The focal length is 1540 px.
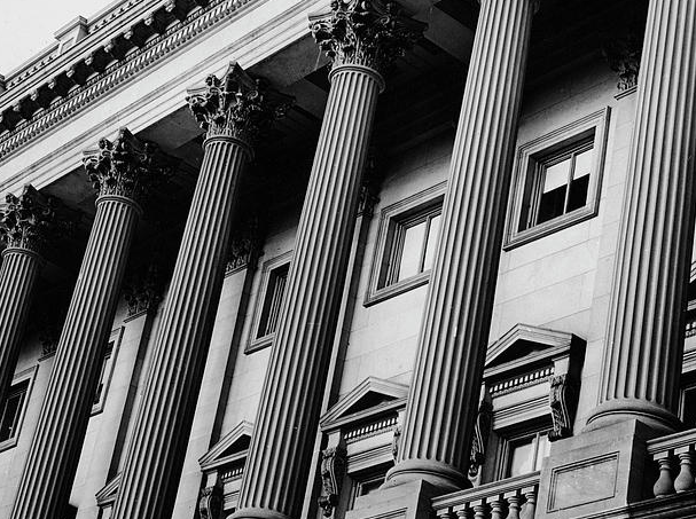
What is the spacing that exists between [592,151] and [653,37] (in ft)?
21.1

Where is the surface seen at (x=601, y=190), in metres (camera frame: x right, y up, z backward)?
(4.66, 1.27, -28.46)

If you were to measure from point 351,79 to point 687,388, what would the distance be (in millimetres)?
9005

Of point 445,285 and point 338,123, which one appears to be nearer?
point 445,285

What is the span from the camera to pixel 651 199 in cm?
2145

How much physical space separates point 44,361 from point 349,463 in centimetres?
1481

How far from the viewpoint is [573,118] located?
30.1 metres

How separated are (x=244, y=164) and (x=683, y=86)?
12.1 metres

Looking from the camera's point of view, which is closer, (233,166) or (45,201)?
(233,166)

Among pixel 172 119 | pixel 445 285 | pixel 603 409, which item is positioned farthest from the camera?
pixel 172 119

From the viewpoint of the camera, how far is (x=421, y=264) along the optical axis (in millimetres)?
32035

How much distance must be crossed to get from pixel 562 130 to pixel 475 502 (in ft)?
35.2

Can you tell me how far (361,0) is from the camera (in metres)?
29.6

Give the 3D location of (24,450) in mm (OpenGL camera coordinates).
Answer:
(-8491, -5028, -40519)

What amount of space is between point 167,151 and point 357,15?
25.8 ft

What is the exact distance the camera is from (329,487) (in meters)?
30.0

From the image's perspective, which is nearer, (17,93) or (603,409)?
(603,409)

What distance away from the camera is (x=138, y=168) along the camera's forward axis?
35216 mm

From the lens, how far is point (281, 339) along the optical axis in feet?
88.3

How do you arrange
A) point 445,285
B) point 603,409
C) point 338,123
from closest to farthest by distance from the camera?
point 603,409 < point 445,285 < point 338,123

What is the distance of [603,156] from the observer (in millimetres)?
28803

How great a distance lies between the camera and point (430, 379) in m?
23.2

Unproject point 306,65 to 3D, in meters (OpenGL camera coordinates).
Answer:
(-0.86, 4.06, -32.36)
